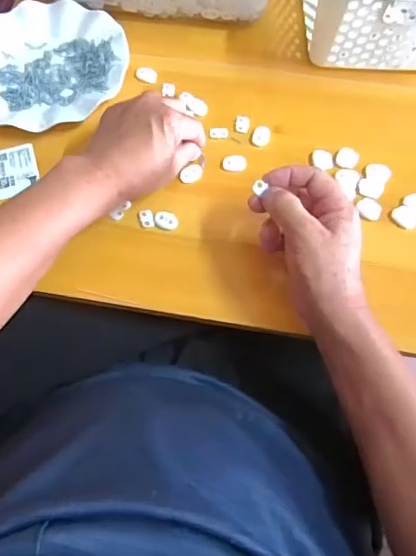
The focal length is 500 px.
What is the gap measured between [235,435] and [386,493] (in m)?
0.110

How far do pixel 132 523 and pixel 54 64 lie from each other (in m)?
0.468

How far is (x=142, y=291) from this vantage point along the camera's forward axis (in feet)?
1.528

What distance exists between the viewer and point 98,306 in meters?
0.474

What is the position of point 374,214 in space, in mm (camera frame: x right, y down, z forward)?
(157, -62, 484)

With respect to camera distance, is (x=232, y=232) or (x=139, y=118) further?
(x=232, y=232)

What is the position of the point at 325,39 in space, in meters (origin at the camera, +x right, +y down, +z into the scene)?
(0.124, -0.251, 0.508)

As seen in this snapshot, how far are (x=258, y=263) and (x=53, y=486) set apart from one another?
9.72 inches

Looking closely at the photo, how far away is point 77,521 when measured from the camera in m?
0.285

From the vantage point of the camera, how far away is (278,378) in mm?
484

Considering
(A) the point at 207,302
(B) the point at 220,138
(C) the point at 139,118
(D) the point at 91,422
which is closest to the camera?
(D) the point at 91,422

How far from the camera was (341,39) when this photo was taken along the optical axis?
508mm

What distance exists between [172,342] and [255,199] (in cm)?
16.0

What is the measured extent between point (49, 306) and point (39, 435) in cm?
14.1

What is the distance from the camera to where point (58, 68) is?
53.2 centimetres

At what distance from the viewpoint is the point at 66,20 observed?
54.6cm

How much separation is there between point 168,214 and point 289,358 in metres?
0.174

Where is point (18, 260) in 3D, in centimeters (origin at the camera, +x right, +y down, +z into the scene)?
(-14.0, -1.4, 36.1)

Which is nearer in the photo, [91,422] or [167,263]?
[91,422]

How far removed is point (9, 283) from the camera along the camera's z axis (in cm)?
36.0

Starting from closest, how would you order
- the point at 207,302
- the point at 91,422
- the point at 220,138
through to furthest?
the point at 91,422
the point at 207,302
the point at 220,138

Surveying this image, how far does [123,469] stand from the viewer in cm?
31.3

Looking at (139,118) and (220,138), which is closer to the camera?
(139,118)
